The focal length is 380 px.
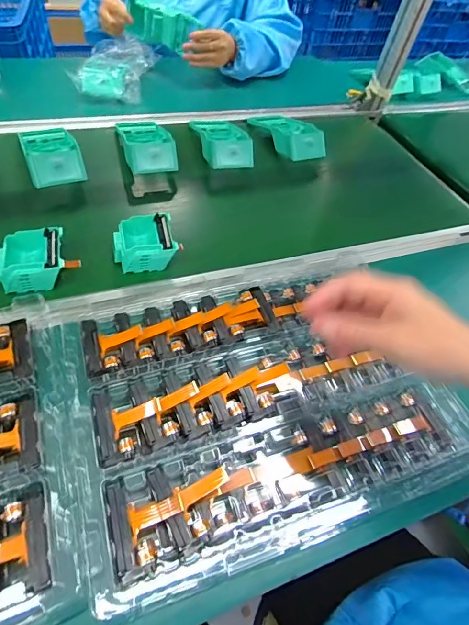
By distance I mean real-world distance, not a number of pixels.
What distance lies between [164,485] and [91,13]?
42.68 inches

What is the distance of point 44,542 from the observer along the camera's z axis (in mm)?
293

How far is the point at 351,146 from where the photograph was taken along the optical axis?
3.313ft

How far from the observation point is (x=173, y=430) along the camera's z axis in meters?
0.354

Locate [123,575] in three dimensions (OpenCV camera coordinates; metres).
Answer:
(-0.081, 0.190, 0.291)

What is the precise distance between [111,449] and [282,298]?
0.266 metres

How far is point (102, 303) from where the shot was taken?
424 millimetres

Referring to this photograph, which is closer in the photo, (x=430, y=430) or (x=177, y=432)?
(x=177, y=432)

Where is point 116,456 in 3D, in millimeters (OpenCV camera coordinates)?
(-102, 122, 335)

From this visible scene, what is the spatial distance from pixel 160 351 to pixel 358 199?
89.5 cm

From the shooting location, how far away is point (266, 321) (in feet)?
1.451

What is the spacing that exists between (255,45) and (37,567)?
1.059 meters

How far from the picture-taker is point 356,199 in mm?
1097

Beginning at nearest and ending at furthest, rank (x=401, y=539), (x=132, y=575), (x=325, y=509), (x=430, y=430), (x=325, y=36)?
(x=132, y=575) → (x=325, y=509) → (x=430, y=430) → (x=401, y=539) → (x=325, y=36)

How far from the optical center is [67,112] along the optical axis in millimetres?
800

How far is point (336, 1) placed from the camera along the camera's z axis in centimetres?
177.5

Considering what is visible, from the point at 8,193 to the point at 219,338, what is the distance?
0.438 metres

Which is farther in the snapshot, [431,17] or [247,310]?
[431,17]

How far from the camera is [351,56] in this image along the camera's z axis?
6.700 feet

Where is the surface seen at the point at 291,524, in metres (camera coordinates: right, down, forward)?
(0.047, 0.175, 0.336)

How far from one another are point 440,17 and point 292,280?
251.2cm

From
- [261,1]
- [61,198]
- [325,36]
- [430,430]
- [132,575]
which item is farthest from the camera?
[325,36]

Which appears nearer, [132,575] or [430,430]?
[132,575]
